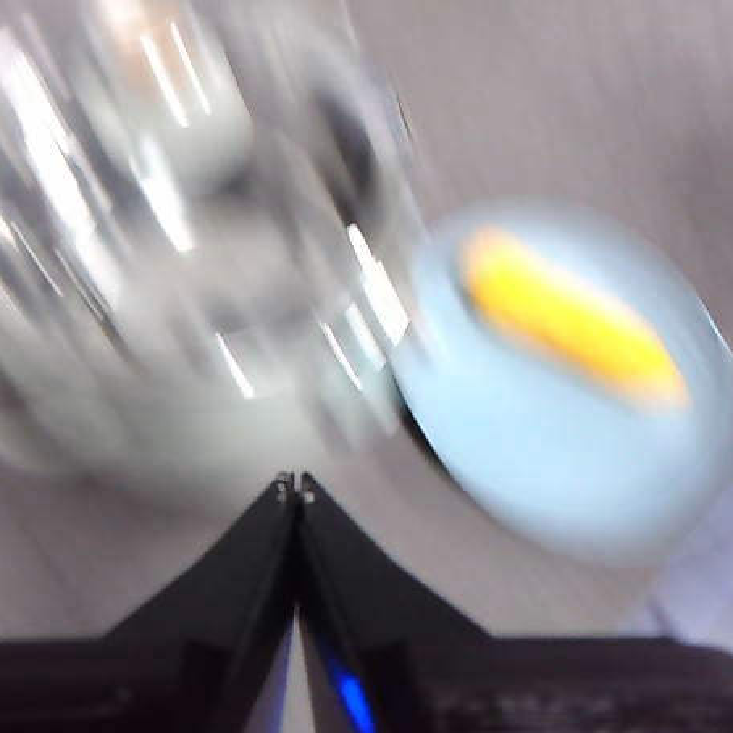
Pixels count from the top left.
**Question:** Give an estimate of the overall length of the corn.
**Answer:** ~16.0 cm

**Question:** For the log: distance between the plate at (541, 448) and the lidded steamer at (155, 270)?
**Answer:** ~26.4 cm

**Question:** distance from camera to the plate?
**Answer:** ~43.5 cm

